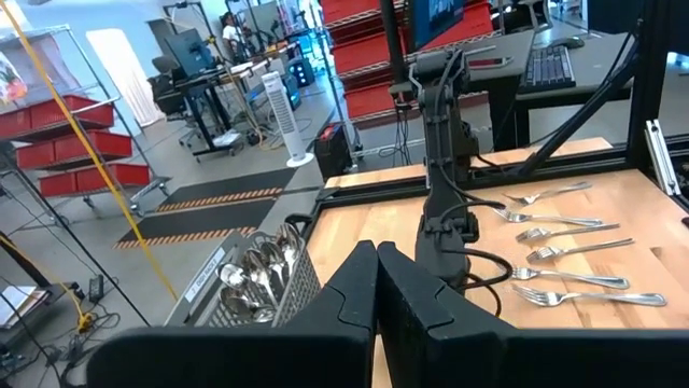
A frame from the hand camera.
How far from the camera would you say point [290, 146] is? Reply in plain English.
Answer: The camera is 11.4 ft from point [290, 146].
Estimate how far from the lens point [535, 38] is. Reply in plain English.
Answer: I'd estimate 4.8 ft.
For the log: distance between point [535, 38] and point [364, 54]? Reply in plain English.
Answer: 4.3 ft or so.
